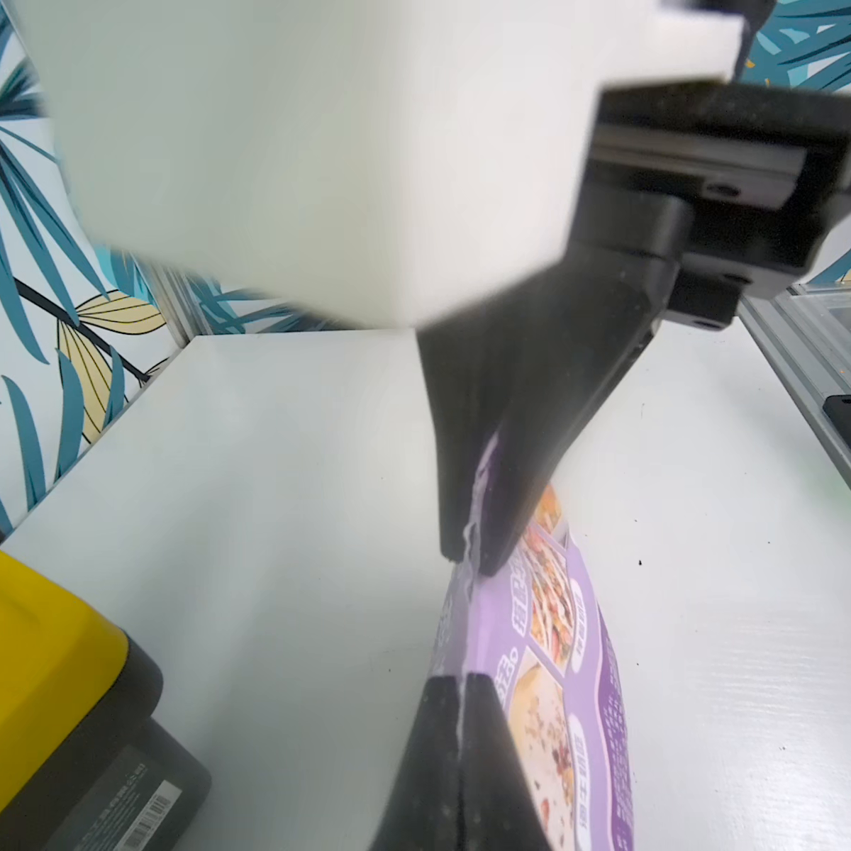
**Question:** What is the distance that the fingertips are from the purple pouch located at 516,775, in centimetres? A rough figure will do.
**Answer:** ~3 centimetres

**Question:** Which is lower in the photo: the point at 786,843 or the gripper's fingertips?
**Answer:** the point at 786,843

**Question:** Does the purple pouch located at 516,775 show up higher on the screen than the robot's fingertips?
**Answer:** no

